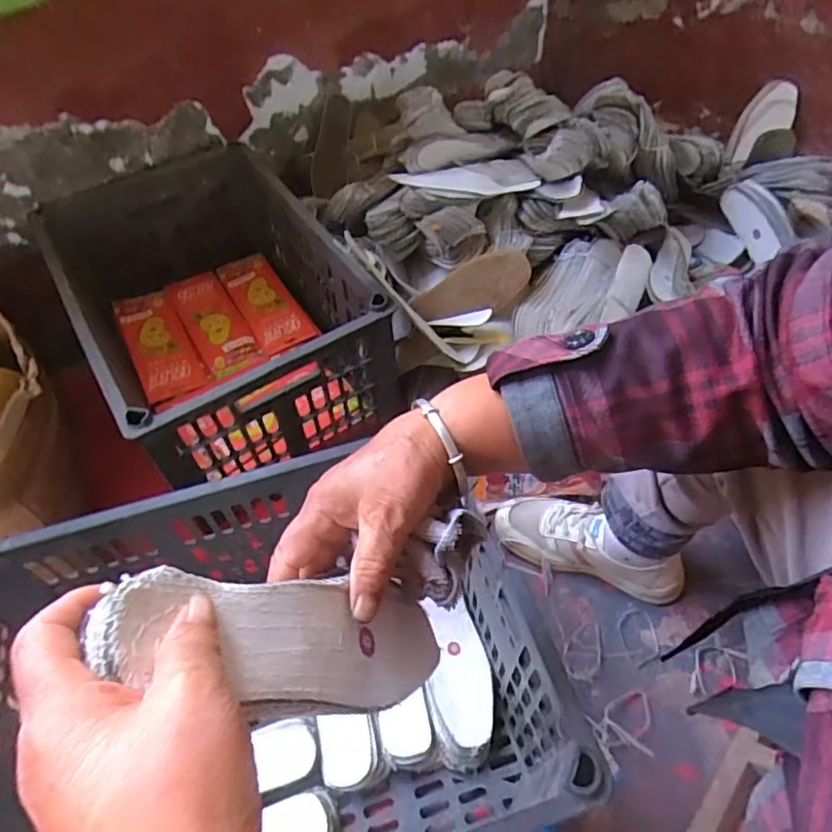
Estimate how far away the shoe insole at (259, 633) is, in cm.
29.1
